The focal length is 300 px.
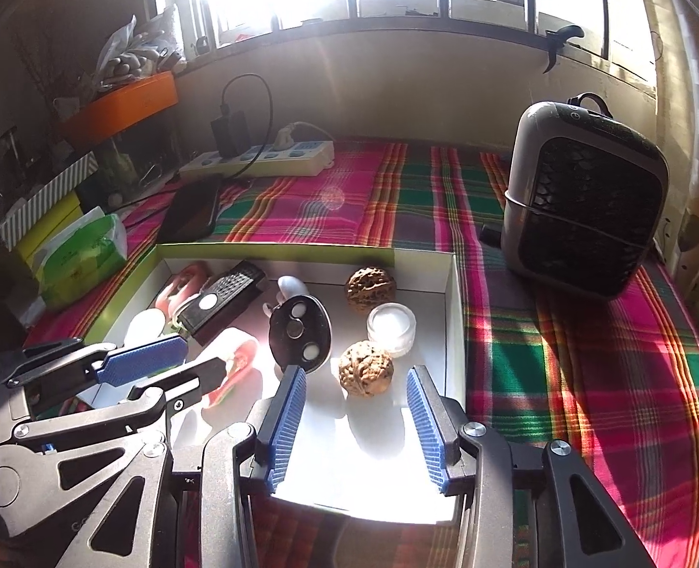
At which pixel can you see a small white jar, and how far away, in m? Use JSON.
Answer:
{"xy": [390, 325], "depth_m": 0.159}

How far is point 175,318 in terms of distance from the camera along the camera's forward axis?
18.1 cm

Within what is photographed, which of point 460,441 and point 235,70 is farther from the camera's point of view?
point 235,70

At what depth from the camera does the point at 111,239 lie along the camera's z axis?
24.6 centimetres

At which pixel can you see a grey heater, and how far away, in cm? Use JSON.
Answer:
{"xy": [582, 202], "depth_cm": 13.7}

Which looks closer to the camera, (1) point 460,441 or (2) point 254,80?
(1) point 460,441

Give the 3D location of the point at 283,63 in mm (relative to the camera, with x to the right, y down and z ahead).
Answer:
(-112, -377, 395)

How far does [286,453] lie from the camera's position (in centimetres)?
7.9

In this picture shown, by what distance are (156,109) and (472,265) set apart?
1.891 feet

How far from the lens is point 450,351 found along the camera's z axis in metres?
0.151

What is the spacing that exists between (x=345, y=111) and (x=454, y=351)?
1.452ft

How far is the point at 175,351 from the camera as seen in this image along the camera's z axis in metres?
0.146

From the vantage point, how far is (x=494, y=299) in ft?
0.622

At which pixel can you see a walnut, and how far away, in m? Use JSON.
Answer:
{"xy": [366, 368], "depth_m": 0.137}

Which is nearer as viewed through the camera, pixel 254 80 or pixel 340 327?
pixel 340 327

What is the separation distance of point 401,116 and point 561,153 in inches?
13.93

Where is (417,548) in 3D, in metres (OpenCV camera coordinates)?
(0.030, 0.117, 0.090)

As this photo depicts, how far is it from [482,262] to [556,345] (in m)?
0.090

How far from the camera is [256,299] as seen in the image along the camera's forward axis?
0.676 feet

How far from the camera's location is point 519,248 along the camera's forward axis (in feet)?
0.594

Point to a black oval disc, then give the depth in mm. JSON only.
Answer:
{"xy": [300, 335], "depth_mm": 153}
